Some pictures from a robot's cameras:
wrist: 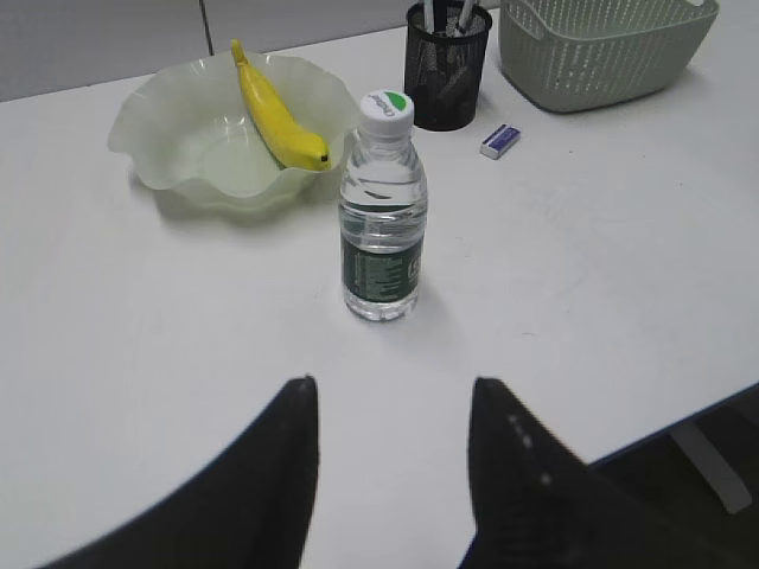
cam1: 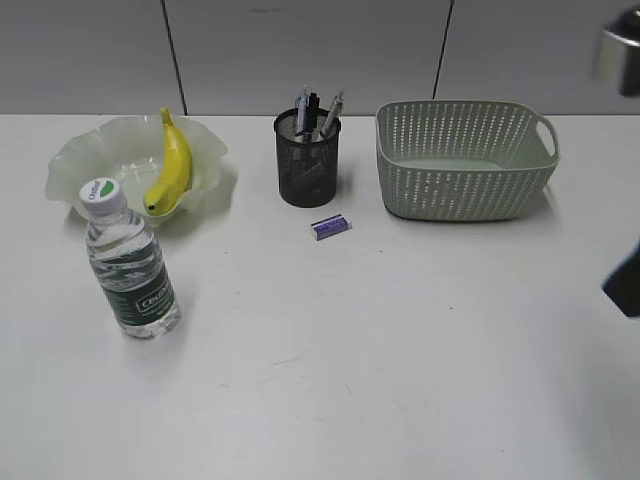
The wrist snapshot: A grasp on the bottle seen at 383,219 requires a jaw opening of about 56 millimeters.
